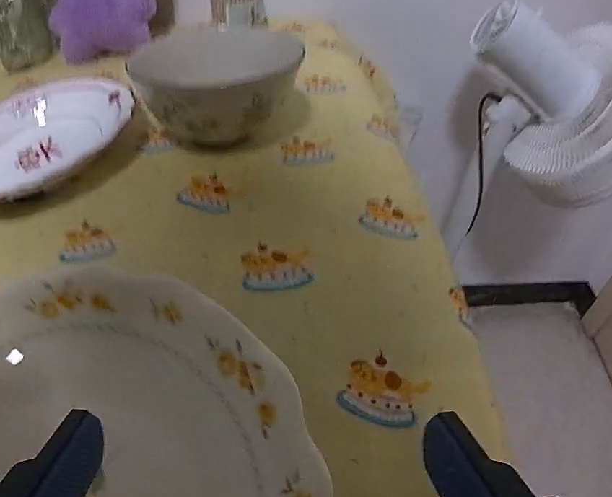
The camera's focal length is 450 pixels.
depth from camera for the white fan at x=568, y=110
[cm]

47.1 cm

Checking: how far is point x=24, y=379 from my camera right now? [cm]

16.9 cm

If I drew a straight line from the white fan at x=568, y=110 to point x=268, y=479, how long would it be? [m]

0.543 m

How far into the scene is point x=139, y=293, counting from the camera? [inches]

7.2 in

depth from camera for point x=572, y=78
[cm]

44.6 cm

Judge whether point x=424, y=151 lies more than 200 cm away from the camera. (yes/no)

no

